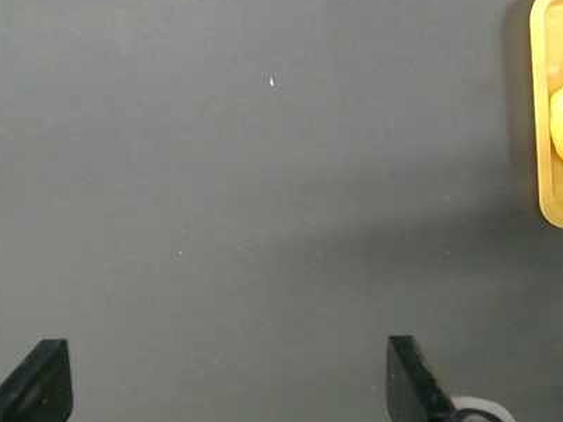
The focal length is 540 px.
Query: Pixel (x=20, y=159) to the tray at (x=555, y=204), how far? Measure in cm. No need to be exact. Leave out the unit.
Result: 59
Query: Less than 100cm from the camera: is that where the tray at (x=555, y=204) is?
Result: yes
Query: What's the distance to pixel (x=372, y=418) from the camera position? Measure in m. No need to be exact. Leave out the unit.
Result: 0.69
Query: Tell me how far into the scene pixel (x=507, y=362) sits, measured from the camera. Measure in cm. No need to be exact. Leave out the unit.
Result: 68
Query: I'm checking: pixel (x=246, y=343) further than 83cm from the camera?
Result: no
